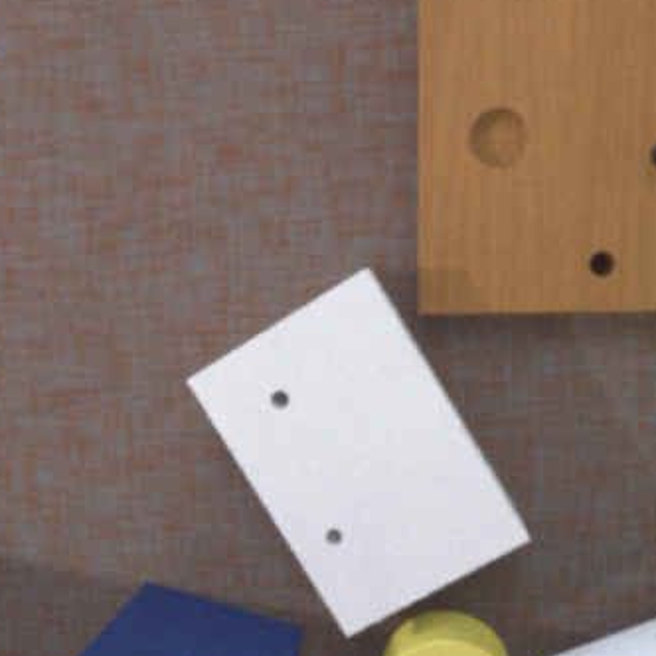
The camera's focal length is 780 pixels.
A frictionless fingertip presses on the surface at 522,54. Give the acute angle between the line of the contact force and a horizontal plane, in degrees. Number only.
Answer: 90
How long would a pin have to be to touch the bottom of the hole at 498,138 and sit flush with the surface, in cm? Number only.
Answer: 0.4
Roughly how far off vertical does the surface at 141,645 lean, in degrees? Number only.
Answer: 0
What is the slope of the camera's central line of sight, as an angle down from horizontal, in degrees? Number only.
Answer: 83
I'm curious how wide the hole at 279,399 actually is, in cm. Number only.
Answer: 0.7
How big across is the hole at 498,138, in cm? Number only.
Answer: 2.2
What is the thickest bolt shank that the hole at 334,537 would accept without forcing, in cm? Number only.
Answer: 0.6
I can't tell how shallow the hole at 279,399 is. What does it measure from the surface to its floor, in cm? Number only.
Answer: 1.1
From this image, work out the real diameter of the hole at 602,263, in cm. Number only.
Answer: 0.9
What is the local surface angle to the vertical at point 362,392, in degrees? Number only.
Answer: 90
